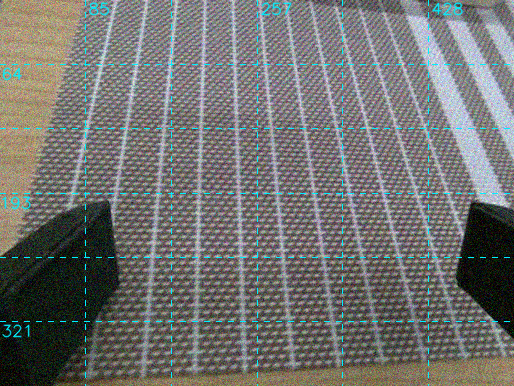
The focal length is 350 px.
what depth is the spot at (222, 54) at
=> 144 mm
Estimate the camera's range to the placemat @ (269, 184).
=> 118 mm
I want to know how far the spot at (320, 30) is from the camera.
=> 161 mm
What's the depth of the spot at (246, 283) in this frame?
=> 101 mm
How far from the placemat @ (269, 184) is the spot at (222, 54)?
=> 63 mm
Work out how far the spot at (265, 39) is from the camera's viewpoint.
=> 152 mm
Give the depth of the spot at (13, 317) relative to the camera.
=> 52 mm
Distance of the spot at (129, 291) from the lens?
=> 95 mm
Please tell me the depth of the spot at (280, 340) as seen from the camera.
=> 95 mm
